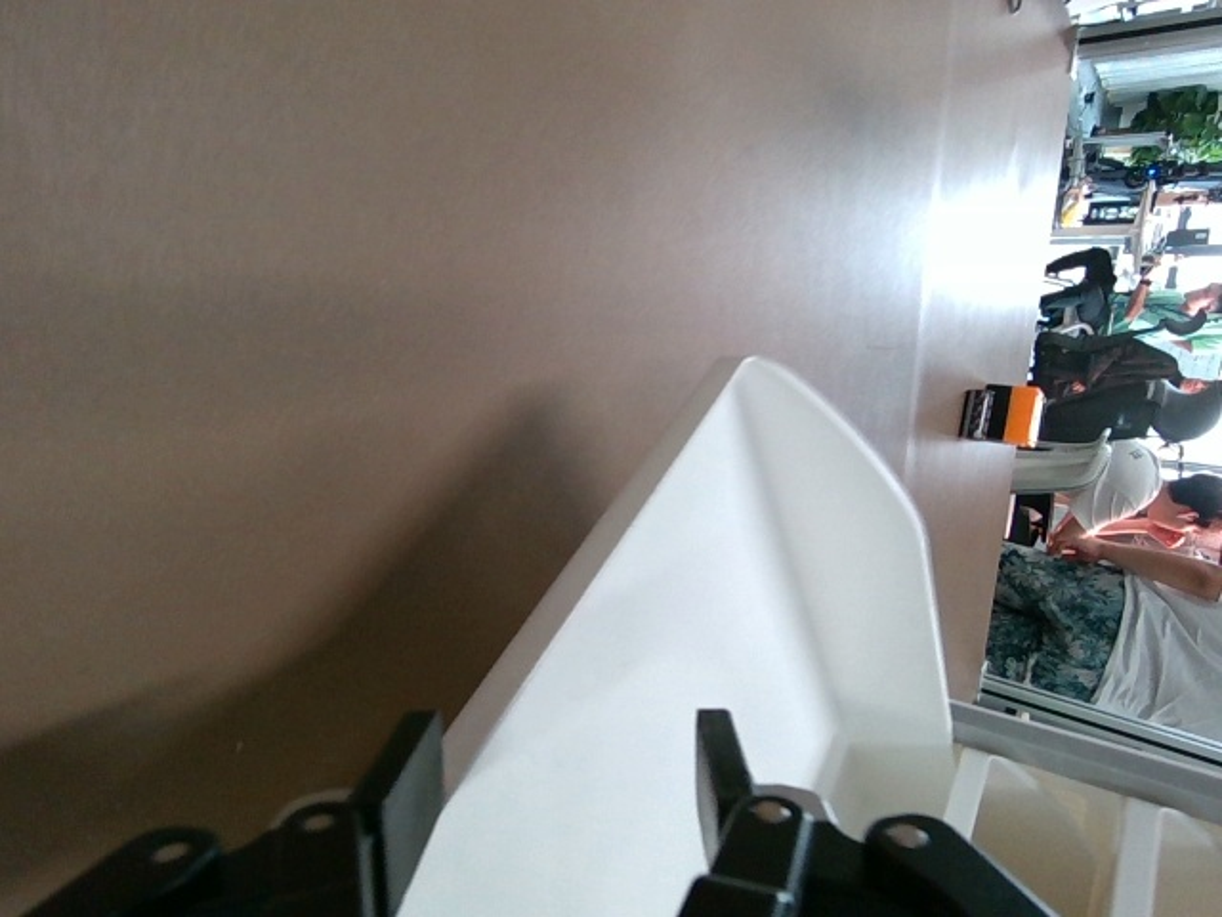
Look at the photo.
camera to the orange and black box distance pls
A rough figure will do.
985 mm
